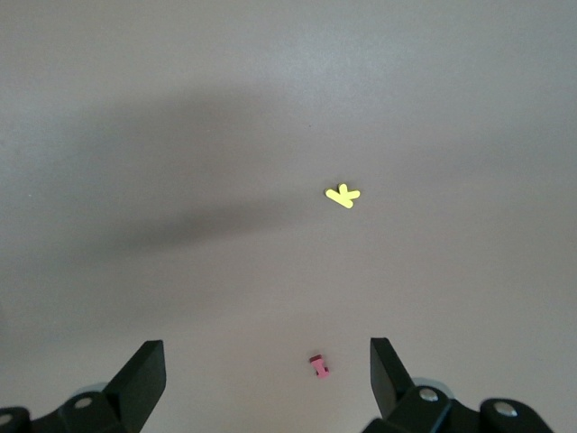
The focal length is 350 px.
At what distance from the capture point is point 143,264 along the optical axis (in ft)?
1.294

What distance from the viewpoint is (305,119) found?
35.6 centimetres

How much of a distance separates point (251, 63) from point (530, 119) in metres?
0.302

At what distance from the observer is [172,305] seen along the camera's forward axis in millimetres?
414

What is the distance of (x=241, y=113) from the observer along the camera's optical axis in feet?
1.145

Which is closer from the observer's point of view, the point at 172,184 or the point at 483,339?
the point at 172,184

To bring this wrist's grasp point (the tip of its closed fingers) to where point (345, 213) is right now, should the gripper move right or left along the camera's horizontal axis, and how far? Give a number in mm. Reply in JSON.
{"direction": "right", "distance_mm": 73}

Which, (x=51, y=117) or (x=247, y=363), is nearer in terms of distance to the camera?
(x=51, y=117)

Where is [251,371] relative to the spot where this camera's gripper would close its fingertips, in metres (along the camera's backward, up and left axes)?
(-0.291, -0.141, 0.039)

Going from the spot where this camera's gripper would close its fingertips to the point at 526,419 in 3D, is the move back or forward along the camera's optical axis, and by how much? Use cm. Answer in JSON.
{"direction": "back", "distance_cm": 7.3}

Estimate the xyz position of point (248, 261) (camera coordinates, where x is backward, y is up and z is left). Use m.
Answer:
(-0.403, -0.050, 0.048)

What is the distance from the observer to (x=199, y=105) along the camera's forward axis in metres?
0.344

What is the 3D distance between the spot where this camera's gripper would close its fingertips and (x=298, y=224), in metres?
0.236

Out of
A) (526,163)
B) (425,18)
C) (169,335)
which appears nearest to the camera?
(425,18)

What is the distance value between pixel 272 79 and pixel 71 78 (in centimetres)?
19.1

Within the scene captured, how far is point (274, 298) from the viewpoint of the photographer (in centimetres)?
42.1

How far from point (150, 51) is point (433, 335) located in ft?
1.529

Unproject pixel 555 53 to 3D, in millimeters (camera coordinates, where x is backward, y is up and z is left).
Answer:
(-352, 167, -270)

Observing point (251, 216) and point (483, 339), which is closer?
point (251, 216)

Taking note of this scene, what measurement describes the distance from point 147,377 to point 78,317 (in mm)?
347

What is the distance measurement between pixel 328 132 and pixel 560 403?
54.2 cm

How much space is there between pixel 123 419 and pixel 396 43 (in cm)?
36.3

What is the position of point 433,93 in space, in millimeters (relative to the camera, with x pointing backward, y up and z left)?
(-356, 128, -147)

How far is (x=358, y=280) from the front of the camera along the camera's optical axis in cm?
42.2

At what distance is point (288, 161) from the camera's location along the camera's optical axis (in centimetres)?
36.9

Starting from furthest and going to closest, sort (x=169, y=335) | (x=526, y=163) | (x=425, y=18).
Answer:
(x=169, y=335), (x=526, y=163), (x=425, y=18)

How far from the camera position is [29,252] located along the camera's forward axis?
379mm
